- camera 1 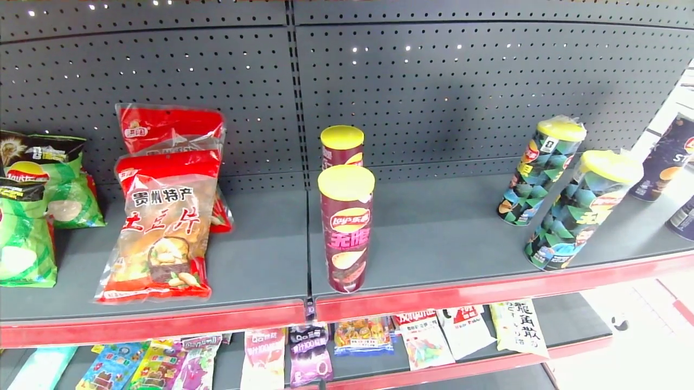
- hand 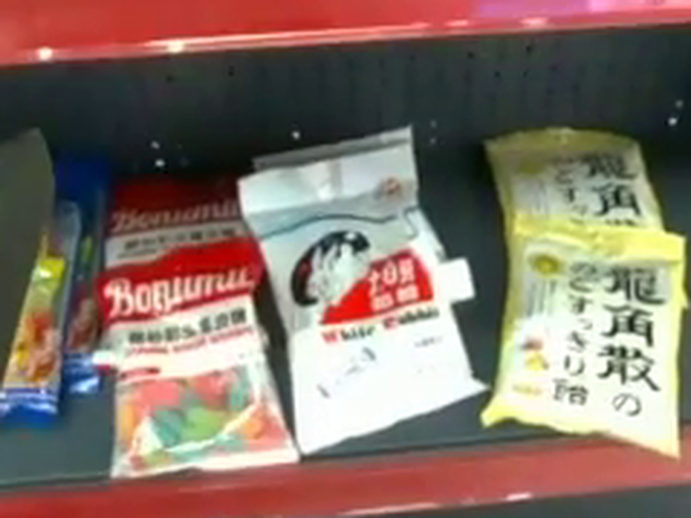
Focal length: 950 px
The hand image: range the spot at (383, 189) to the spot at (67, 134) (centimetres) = 27.1
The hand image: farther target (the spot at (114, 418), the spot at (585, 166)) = spot at (585, 166)
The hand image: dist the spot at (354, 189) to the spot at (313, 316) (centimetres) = 11.2
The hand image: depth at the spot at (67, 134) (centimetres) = 79.0
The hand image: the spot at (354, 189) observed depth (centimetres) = 73.6
